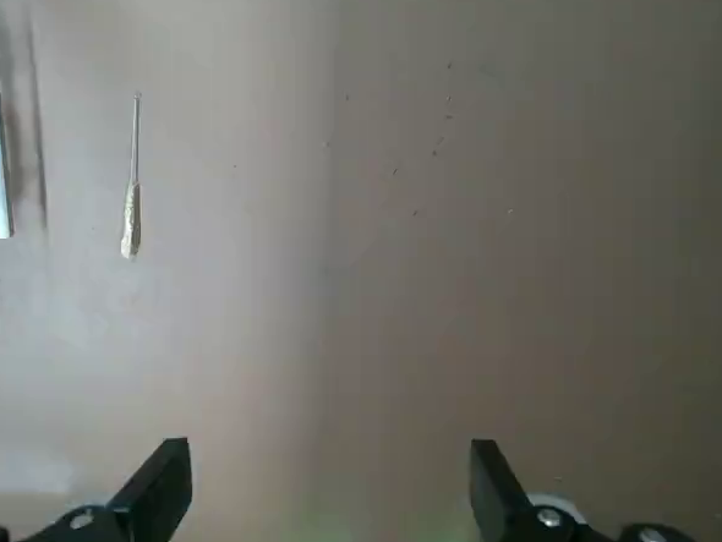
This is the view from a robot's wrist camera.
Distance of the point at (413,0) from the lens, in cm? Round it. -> Roughly 53 cm.
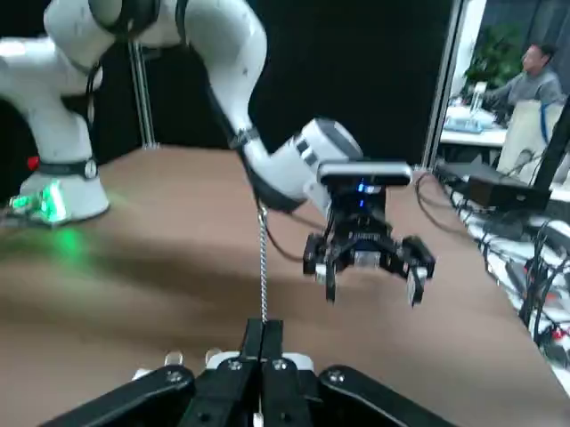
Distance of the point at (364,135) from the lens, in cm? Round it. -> Roughly 136 cm.
